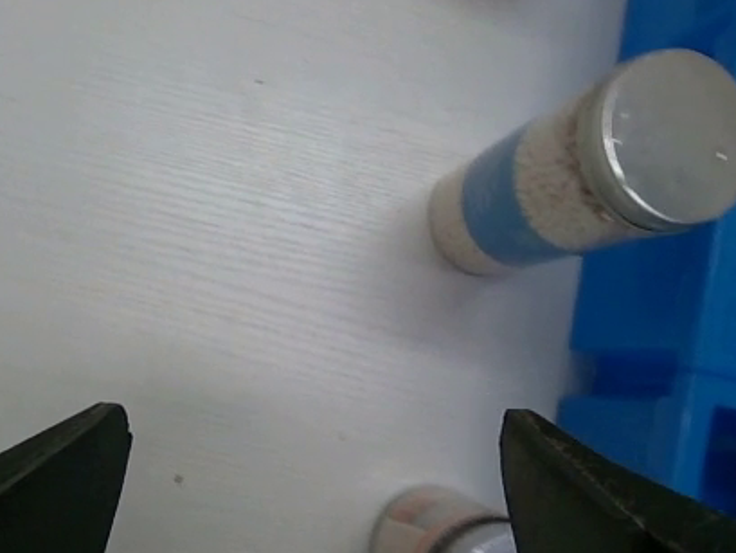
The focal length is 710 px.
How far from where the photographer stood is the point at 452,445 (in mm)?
354

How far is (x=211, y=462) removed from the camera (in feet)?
1.053

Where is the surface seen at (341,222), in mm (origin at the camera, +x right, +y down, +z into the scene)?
(-13, -26, 352)

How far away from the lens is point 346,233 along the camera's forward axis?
35.2 cm

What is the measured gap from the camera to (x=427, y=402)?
13.90 inches

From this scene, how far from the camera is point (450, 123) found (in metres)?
0.374

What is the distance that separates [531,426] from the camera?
0.420ft

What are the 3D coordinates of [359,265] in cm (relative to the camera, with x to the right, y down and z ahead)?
(-0.5, -0.5, 35.2)

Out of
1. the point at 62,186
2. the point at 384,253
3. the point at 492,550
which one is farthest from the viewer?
the point at 384,253

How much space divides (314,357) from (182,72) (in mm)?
148

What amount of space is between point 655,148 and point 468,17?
0.610ft

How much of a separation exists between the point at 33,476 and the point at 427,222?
0.281 meters

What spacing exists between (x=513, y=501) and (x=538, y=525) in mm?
19

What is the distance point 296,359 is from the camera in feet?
1.107

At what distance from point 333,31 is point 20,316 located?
0.203 m

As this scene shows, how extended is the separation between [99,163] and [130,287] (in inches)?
2.30

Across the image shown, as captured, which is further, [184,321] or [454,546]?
[184,321]

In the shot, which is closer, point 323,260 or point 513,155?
point 513,155

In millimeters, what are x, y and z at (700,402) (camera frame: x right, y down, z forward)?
(124, 47, 265)

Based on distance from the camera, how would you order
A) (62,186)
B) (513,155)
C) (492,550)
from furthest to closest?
(62,186)
(513,155)
(492,550)

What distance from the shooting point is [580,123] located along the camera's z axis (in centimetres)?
23.8

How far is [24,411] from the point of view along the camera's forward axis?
0.989 feet

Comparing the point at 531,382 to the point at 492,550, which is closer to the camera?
the point at 492,550
